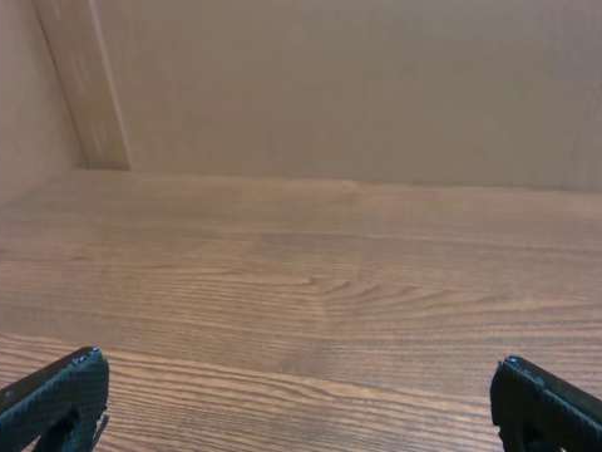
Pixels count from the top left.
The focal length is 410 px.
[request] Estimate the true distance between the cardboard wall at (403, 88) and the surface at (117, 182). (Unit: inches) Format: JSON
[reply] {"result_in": 18.0}
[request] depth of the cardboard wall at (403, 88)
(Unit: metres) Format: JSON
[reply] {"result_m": 0.548}
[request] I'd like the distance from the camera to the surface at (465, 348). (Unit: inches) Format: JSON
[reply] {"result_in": 12.7}
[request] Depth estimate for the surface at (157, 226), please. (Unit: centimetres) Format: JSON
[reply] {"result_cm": 51.6}
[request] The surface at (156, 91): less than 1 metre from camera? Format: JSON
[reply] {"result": true}
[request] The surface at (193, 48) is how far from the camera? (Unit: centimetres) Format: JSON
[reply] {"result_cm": 57.1}
